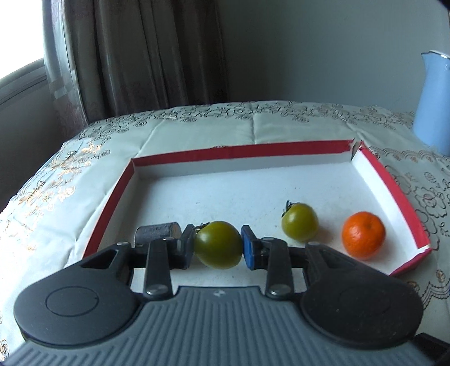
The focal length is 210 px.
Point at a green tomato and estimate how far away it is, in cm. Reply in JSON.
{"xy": [218, 244], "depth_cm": 12.7}
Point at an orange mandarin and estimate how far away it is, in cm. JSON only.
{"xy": [362, 235], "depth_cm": 14.0}
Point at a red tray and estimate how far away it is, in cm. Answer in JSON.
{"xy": [225, 150], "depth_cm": 26.4}
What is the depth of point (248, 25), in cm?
90.5
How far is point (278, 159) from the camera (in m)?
0.266
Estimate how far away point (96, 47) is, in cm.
49.9
